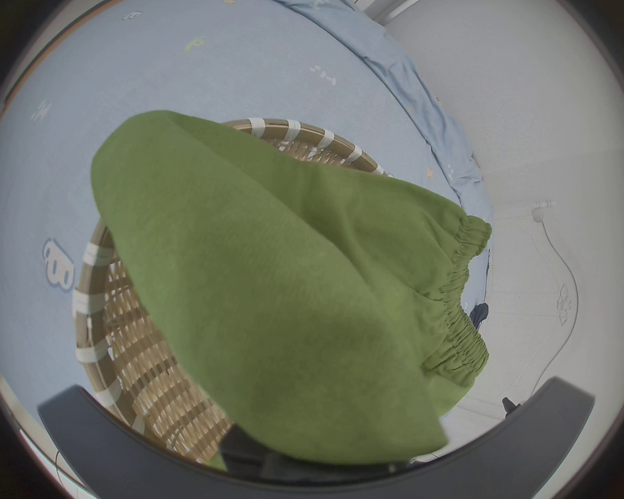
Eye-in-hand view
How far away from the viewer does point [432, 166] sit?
Around 38.8 cm.
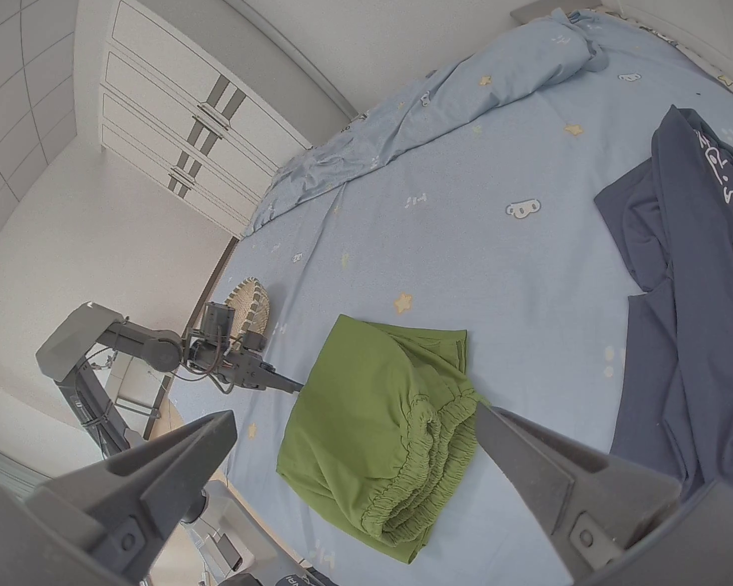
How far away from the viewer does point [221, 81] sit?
Around 100.5 cm.
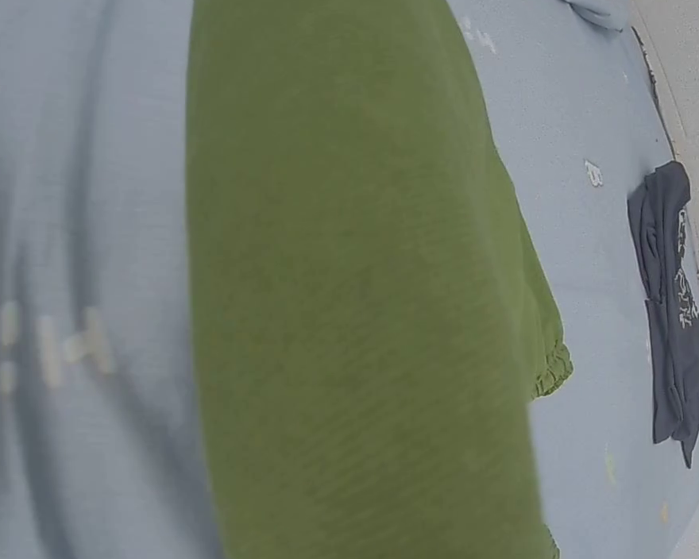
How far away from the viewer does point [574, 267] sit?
Around 37.8 cm.
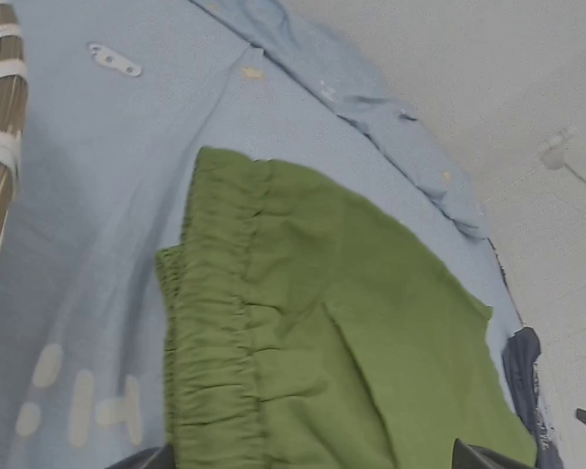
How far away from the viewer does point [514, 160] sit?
Around 117.1 cm.
